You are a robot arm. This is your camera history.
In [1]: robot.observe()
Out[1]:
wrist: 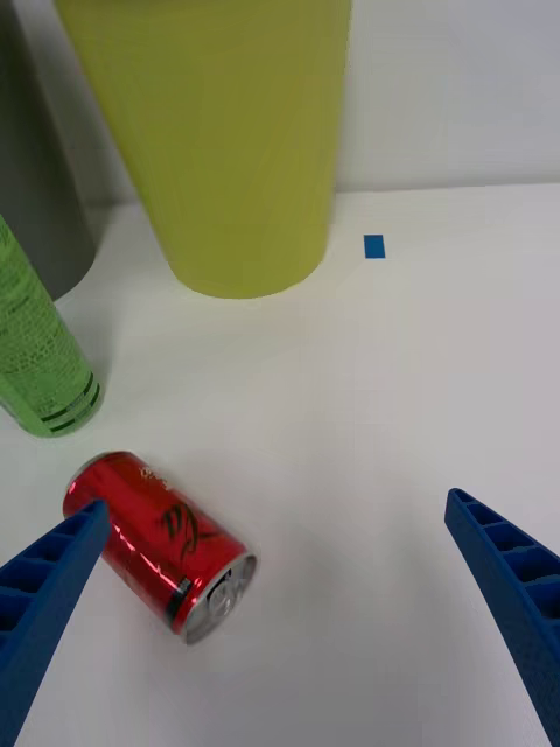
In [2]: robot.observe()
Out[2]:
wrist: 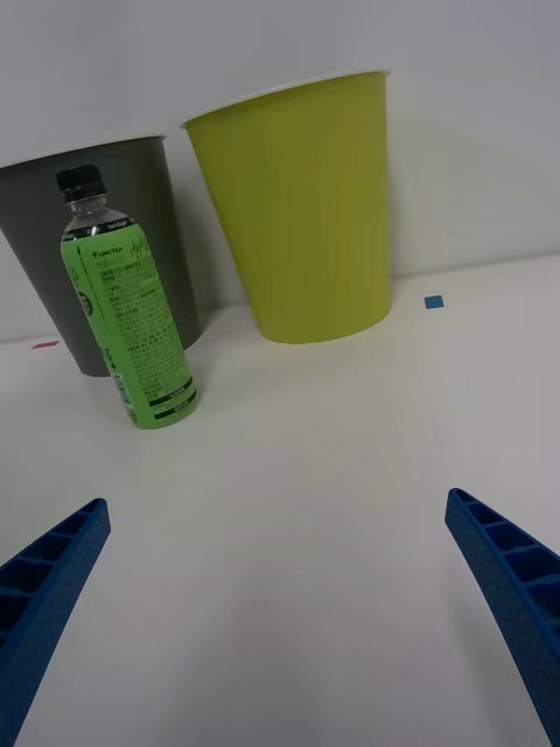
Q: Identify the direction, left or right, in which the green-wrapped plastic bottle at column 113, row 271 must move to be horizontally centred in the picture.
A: Right.
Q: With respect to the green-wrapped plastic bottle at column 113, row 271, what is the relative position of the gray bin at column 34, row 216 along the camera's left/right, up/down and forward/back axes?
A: Left by 11.4 centimetres, up by 7.6 centimetres and forward by 10.2 centimetres.
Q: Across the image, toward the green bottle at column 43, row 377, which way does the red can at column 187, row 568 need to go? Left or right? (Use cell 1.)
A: Left.
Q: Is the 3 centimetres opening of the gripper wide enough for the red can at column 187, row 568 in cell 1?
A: No.
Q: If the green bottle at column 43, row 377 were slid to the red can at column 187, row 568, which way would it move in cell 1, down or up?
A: Down.
